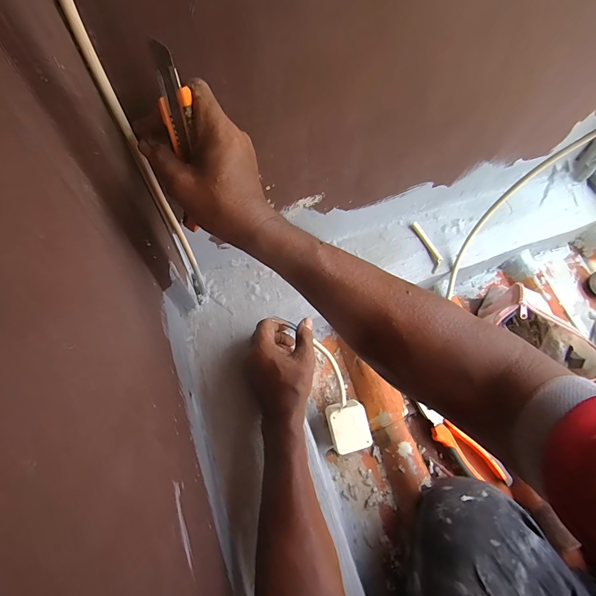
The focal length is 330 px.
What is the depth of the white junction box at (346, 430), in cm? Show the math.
Edge pixels: (338, 403), (351, 453)
Physical size ≈ 8.1 cm
Size in pixels = √((351 - 338)² + (453 - 403)²) = 52 px
Distance from the camera = focal length · physical size / size in pixels = 330 · 8.1 / 52 = 51.4 cm
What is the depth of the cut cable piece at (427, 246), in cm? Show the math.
Edge pixels: (415, 221), (438, 268)
Physical size ≈ 9.4 cm
Size in pixels = √((438 - 415)² + (268 - 221)²) = 52 px
Distance from the camera = focal length · physical size / size in pixels = 330 · 9.4 / 52 = 59.7 cm
